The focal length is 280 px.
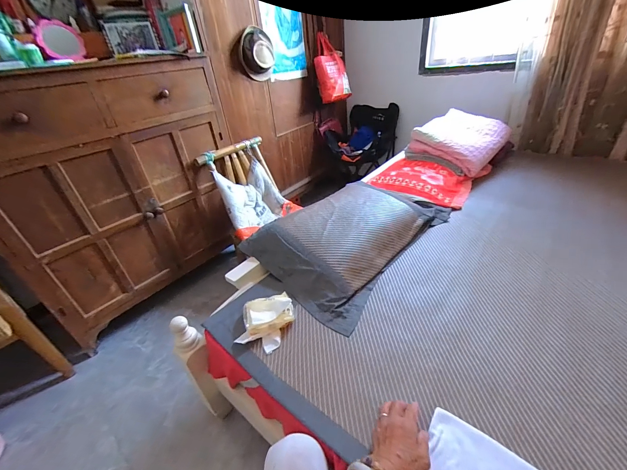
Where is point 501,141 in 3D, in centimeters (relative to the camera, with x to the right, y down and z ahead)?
(95.7, -47.8, 142.2)

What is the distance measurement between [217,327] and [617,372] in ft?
2.999

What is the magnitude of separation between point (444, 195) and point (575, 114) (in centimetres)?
88.3

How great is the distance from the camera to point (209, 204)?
1506 millimetres

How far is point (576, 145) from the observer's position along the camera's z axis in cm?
143.5

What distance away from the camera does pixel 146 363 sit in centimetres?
121.7

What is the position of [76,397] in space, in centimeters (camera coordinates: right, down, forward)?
(-95.5, 65.2, 110.5)

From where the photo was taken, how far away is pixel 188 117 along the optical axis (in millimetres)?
1310

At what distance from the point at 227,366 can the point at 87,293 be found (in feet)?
2.918

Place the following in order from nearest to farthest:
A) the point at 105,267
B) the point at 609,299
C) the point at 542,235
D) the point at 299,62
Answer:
1. the point at 609,299
2. the point at 542,235
3. the point at 105,267
4. the point at 299,62

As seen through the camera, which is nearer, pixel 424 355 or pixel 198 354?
pixel 424 355

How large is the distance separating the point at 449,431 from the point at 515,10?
77.53 inches

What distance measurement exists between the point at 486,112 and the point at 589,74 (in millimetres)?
472

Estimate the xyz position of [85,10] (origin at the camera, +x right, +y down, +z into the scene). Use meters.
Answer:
(-1.065, -1.048, 1.272)

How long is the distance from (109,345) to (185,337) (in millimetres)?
845

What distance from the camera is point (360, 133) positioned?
2.230 metres

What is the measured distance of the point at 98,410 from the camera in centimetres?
106.3

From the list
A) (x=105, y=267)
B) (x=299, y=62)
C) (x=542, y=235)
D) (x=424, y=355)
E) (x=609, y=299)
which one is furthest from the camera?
(x=299, y=62)

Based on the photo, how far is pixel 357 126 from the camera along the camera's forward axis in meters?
2.233

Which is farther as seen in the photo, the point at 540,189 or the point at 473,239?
the point at 540,189

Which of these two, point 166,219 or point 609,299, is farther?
point 166,219

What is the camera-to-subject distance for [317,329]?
718mm

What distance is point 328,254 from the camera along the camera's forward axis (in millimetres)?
844
